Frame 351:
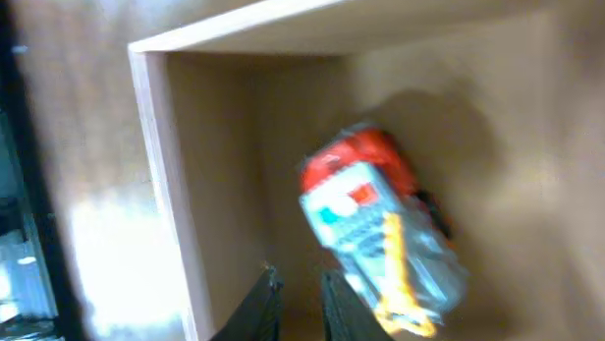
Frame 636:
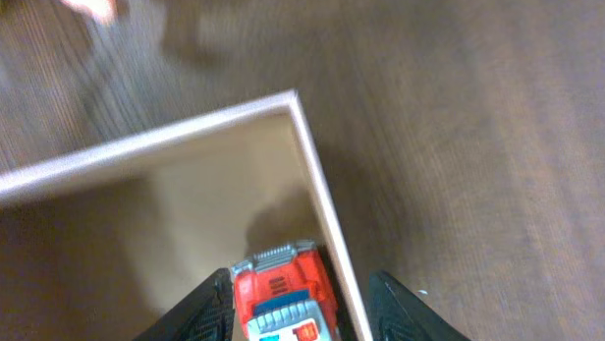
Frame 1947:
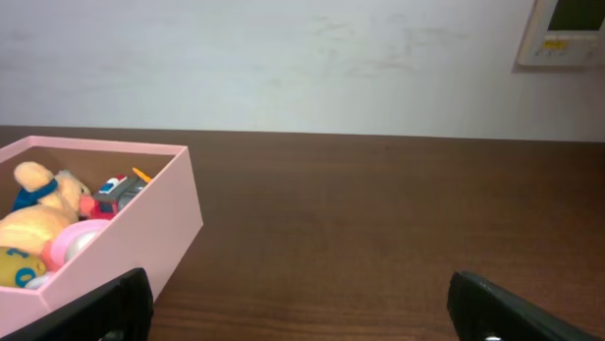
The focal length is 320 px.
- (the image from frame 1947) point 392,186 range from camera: 45.9 centimeters
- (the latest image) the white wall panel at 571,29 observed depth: 49.3 centimeters
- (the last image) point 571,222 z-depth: 39.0 centimeters
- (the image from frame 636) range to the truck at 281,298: 17.7 centimeters
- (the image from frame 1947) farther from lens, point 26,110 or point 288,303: point 26,110
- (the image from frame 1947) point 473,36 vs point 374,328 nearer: point 374,328
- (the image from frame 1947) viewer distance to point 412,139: 60.6 centimeters
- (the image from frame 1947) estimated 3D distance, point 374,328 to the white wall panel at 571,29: 55.5 centimeters
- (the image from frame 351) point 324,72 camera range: 21.5 centimeters
